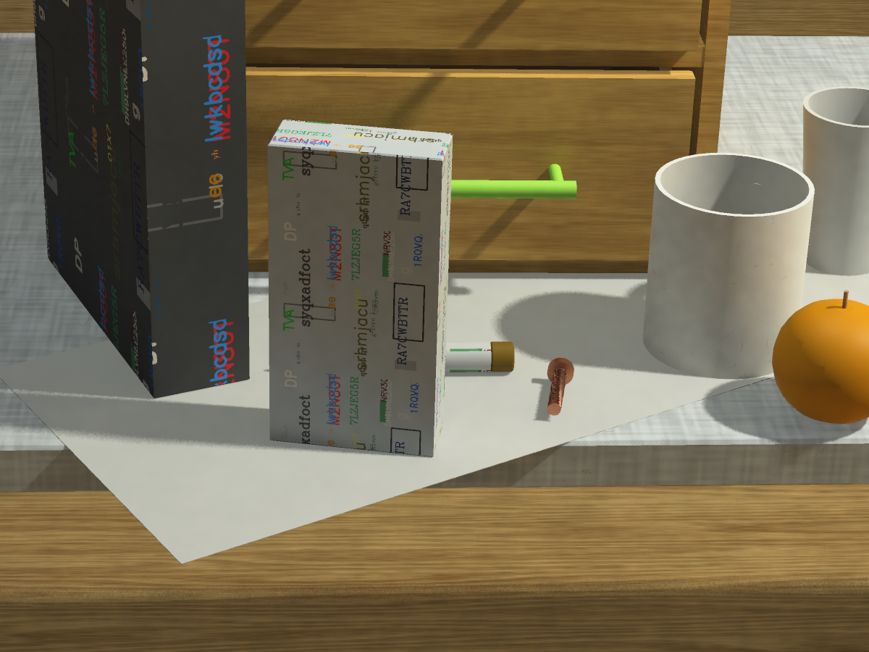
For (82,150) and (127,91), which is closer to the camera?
(127,91)

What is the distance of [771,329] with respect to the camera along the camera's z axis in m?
1.299

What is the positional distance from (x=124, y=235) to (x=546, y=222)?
27.9 cm

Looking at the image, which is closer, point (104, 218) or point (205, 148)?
point (205, 148)

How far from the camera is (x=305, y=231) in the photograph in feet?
3.834

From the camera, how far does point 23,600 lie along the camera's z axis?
2.467 metres

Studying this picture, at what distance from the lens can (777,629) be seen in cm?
245.7

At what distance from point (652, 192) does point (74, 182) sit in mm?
352

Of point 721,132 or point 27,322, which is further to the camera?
point 721,132

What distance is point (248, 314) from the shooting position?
4.170ft

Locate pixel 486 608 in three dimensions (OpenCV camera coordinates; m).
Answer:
(0.057, 0.311, 2.478)

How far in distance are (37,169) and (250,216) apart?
0.768ft

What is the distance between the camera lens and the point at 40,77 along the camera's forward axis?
136.1 cm

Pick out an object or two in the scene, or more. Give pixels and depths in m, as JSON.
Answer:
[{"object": "mug", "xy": [725, 262], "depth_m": 1.273}]

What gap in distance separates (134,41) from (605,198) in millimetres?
344

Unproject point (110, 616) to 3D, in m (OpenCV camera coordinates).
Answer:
(-0.352, 0.316, 2.445)

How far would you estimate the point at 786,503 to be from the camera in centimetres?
269.2

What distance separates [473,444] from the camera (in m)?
1.232
